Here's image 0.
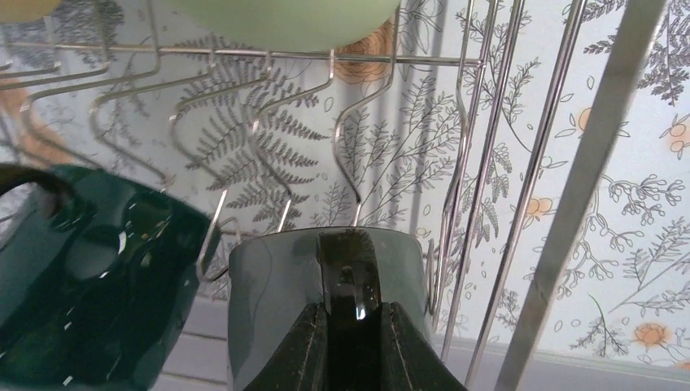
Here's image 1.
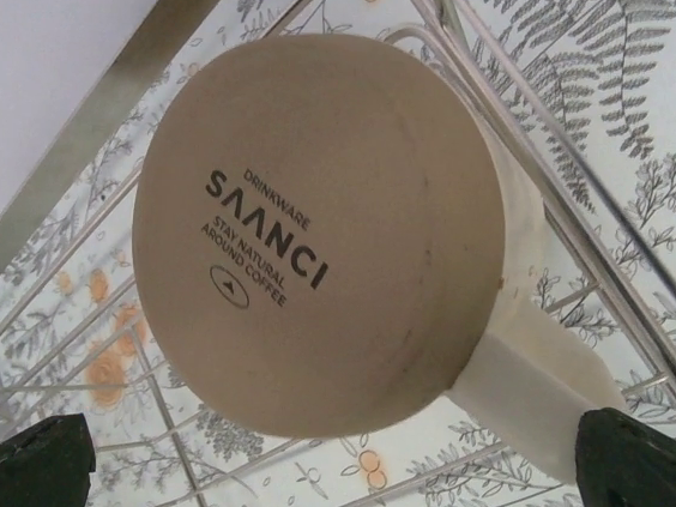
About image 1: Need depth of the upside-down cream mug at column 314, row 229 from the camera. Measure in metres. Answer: Around 0.103 m.
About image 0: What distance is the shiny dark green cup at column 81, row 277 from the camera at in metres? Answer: 0.137 m or so.
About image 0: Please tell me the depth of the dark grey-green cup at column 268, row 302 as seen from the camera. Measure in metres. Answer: Close to 0.112 m.
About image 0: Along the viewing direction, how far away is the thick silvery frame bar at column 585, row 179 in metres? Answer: The camera is 0.200 m from the thick silvery frame bar at column 585, row 179.
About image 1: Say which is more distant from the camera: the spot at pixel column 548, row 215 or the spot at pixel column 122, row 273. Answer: The farther one is the spot at pixel column 122, row 273.
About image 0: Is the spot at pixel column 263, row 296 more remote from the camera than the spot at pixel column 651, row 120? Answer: No.
